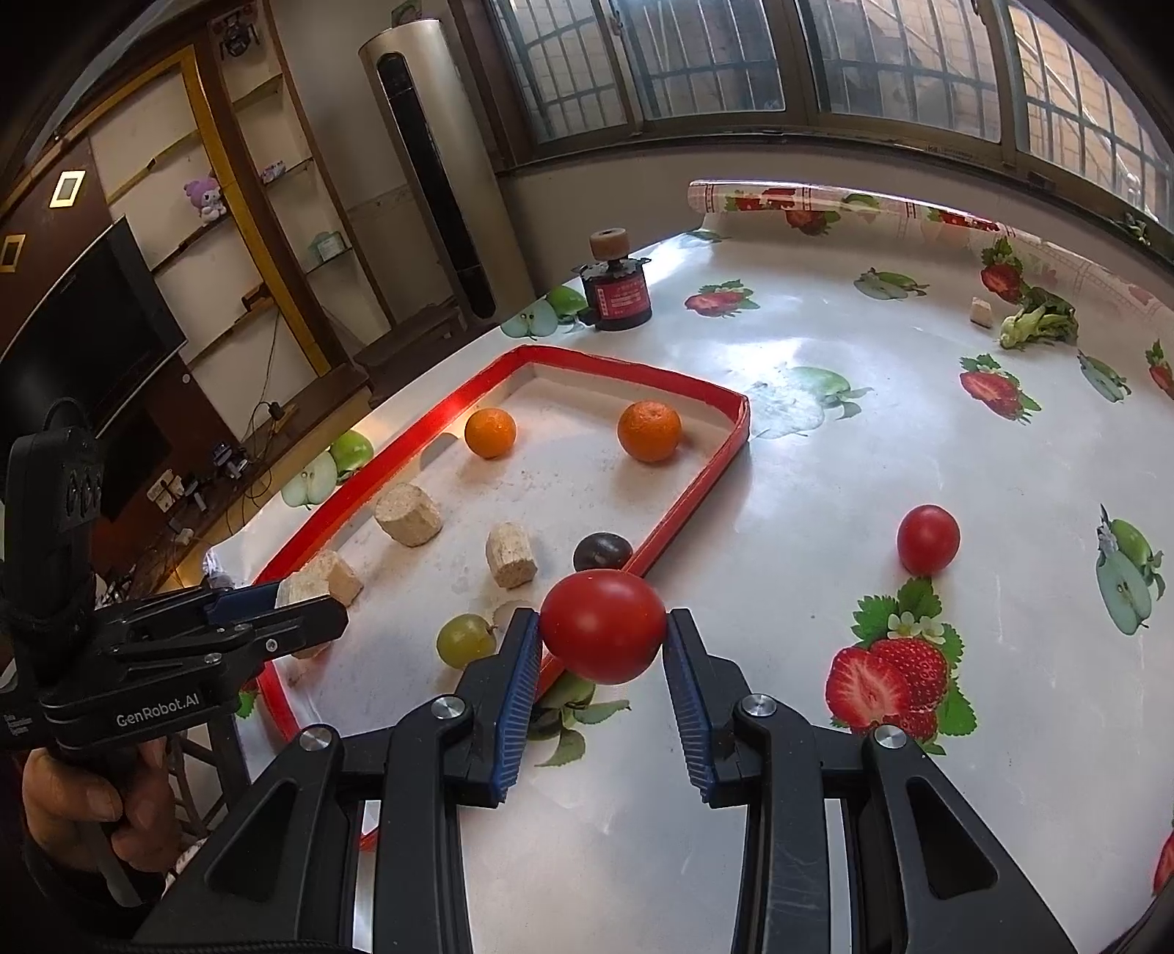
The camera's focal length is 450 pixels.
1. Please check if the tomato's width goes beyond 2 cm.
Yes.
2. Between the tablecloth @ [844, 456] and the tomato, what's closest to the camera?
tomato
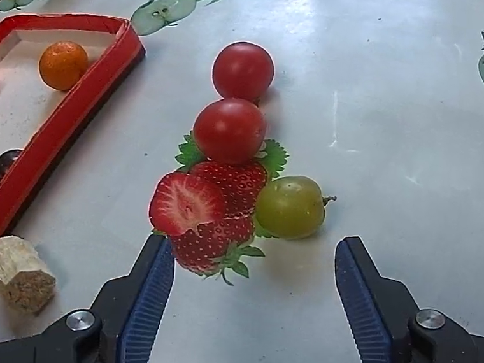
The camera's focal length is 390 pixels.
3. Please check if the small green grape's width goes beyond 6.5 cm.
No.
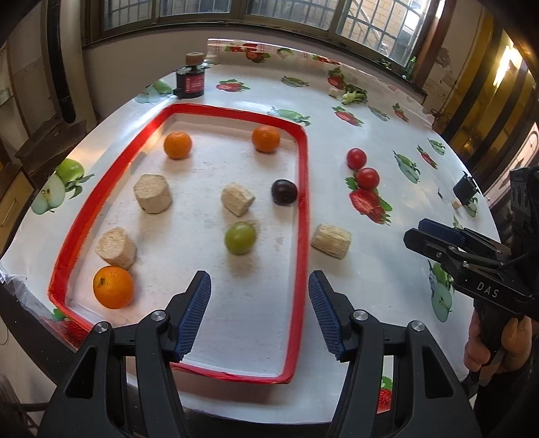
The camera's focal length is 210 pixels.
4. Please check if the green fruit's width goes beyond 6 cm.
No.
